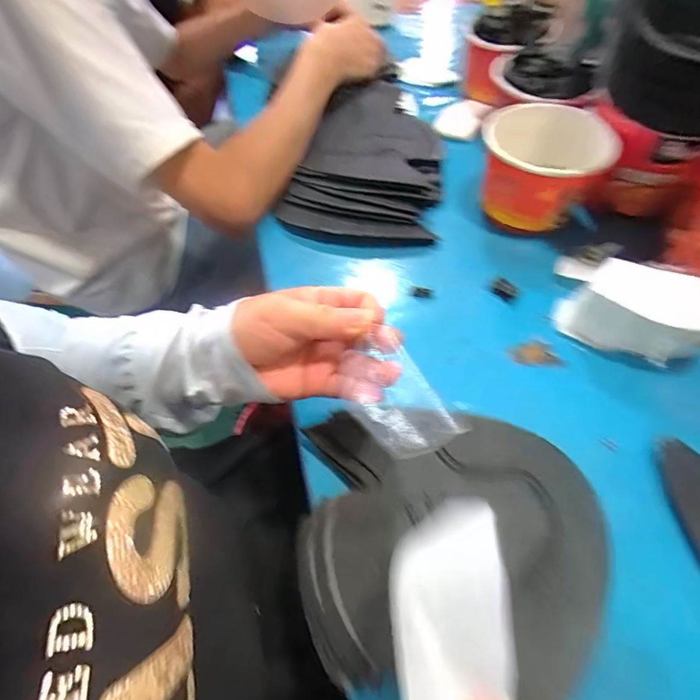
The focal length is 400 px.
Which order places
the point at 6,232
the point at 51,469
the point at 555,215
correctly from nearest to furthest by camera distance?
the point at 51,469 < the point at 555,215 < the point at 6,232

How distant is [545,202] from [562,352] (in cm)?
15.7

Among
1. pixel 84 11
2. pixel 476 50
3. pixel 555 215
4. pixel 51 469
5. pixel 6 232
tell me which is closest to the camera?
pixel 51 469

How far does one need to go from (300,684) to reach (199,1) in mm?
1219

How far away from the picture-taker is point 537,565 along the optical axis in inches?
9.65

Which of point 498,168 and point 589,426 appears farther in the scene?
point 498,168

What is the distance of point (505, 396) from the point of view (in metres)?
0.338

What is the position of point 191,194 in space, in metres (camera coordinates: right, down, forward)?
(-0.164, -0.161, 0.408)

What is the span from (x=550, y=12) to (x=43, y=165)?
0.665 m

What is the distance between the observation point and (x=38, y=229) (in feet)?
1.635

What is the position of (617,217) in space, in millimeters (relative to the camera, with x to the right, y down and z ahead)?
(303, -150, 447)

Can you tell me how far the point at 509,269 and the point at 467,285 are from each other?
0.149ft

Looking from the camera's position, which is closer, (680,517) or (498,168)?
(680,517)

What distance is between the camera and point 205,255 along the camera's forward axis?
0.619 m

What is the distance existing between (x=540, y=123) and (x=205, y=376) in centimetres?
42.5

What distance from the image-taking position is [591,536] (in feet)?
0.839

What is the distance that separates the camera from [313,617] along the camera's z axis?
245 mm

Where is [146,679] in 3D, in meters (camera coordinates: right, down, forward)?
(-0.079, 0.127, 0.153)

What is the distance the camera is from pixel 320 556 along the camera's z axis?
255 mm

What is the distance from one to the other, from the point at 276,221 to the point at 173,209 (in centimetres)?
23.2

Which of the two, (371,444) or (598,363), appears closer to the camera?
(371,444)

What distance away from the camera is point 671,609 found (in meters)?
0.251

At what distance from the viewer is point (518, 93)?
437mm
